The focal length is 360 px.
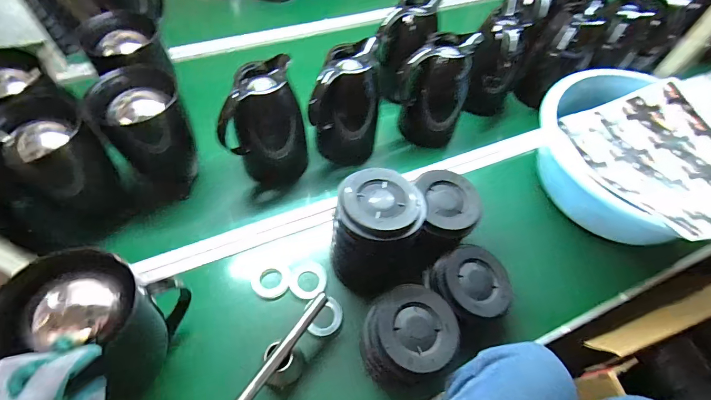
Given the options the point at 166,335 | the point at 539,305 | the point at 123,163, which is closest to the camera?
the point at 166,335

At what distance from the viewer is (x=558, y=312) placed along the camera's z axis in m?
0.765

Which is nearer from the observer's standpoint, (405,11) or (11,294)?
(11,294)

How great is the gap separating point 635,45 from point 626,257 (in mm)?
493

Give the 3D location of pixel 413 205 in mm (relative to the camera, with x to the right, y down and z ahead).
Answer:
(80, 9, 495)

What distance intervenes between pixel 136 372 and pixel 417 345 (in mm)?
376

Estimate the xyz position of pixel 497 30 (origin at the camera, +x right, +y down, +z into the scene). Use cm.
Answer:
(27.9, -33.1, 71.1)

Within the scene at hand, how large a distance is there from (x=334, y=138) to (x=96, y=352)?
0.496 m

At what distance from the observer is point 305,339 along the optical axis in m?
0.534

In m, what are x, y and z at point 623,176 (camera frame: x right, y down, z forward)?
(0.487, -0.042, 0.647)

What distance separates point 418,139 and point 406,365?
471 mm

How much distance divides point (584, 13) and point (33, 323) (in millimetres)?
1029

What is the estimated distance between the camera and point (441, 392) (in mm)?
486

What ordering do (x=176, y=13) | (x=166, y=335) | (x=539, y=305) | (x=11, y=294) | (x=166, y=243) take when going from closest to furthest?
(x=11, y=294) → (x=166, y=335) → (x=166, y=243) → (x=539, y=305) → (x=176, y=13)

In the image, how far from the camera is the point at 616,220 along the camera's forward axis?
583mm

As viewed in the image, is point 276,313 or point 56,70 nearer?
point 276,313

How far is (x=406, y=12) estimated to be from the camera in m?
0.715

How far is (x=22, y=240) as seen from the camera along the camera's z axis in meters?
0.528

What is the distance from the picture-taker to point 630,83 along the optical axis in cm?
72.7

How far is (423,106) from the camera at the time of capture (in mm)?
728

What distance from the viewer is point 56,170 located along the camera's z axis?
54.5 centimetres

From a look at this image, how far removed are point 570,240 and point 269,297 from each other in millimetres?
581

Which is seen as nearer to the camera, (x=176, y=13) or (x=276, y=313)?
(x=276, y=313)
